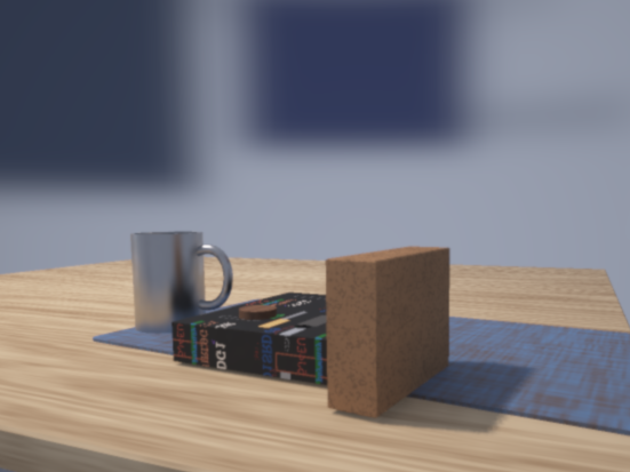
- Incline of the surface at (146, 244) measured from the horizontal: 90°
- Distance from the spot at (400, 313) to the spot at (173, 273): 288 mm
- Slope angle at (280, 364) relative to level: 90°
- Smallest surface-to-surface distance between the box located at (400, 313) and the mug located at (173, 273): 208 mm
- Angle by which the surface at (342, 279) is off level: 90°
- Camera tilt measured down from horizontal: 3°
